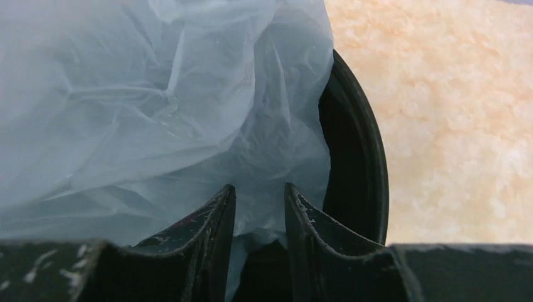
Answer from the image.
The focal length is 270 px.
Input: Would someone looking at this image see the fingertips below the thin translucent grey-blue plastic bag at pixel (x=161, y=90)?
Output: Yep
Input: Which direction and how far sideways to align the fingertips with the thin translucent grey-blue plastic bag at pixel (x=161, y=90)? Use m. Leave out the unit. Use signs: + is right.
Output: -0.052
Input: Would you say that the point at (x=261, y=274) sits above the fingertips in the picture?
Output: Nope
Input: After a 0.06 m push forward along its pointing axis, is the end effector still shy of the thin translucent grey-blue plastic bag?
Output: Nope
